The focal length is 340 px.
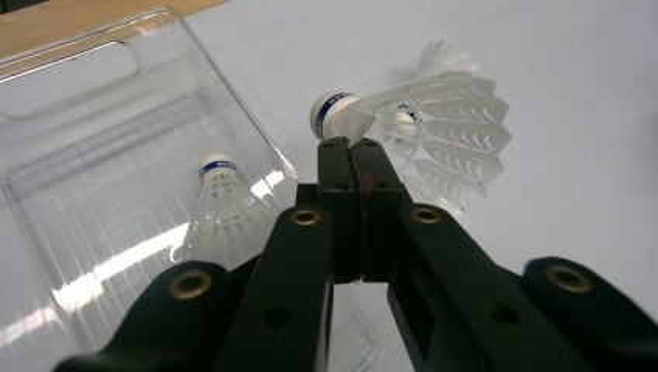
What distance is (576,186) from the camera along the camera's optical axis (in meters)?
0.293

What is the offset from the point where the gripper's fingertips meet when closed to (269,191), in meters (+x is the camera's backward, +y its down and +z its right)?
(-0.148, 0.008, -0.050)

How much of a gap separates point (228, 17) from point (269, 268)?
323 mm

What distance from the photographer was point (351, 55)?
0.320 m

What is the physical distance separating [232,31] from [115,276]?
0.230 metres

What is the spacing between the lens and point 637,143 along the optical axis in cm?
32.0

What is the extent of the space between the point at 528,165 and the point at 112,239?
13.18 inches

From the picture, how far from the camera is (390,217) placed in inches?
3.41

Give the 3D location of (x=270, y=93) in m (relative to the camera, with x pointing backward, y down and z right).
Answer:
(-0.292, -0.080, -0.051)

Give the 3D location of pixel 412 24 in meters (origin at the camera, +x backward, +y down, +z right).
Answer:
(-0.347, -0.169, 0.085)

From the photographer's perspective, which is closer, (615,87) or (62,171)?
(62,171)

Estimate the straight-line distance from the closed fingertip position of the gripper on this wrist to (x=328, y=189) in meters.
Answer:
0.021

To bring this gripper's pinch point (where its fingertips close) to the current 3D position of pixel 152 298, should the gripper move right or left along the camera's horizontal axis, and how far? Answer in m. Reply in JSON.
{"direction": "left", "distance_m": 0.035}

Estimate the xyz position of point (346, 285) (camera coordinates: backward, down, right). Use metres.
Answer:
(-0.236, 0.070, 0.012)

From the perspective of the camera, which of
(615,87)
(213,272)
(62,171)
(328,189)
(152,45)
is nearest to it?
(213,272)

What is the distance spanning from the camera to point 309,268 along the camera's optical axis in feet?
0.207

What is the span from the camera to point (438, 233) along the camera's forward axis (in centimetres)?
7.3

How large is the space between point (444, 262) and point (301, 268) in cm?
2.7

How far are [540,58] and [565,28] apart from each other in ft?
0.212

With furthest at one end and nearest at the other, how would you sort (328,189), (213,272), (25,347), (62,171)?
(62,171), (25,347), (328,189), (213,272)

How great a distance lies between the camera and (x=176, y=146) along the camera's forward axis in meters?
0.261

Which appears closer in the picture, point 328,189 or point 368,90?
point 328,189

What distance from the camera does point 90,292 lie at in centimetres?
21.4

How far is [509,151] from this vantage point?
11.77 inches

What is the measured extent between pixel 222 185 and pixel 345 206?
149 millimetres

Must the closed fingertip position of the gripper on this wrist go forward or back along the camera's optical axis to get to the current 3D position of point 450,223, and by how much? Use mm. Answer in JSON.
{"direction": "back", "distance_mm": 31}
